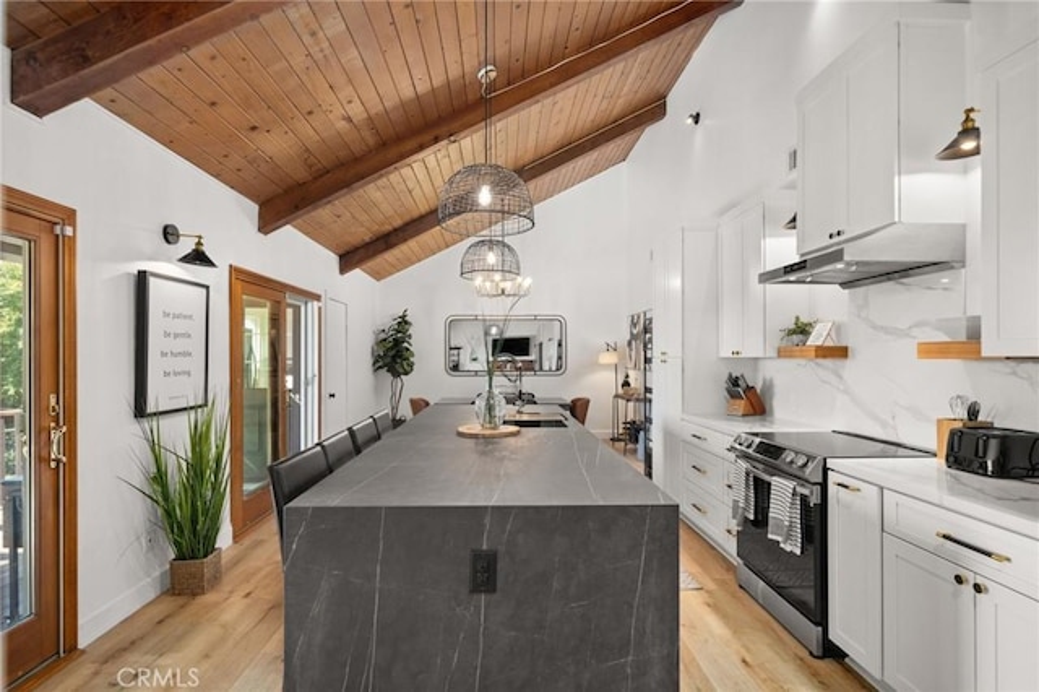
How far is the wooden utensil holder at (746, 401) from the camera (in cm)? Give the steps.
Endpoints: (726, 405), (765, 405)
Physical size ≈ 28.2 cm
Apparent size = 765 - 726 = 39 px
Focal length ≈ 590 px
Distance = focal length × physical size / apparent size = 590 × 28.2 / 39 = 426.6 cm
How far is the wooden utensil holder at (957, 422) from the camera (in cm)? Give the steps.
Endpoints: (935, 425), (992, 425)
Physical size ≈ 23.5 cm
Apparent size = 992 - 935 = 57 px
Distance = focal length × physical size / apparent size = 590 × 23.5 / 57 = 243.2 cm
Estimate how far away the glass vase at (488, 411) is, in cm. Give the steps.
Endpoints: (490, 389), (490, 428)
Physical size ≈ 20.6 cm
Apparent size = 428 - 389 = 39 px
Distance = focal length × physical size / apparent size = 590 × 20.6 / 39 = 311.6 cm
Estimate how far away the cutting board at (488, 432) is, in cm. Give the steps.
Endpoints: (456, 430), (520, 430)
Physical size ≈ 32.3 cm
Apparent size = 520 - 456 = 64 px
Distance = focal length × physical size / apparent size = 590 × 32.3 / 64 = 297.8 cm
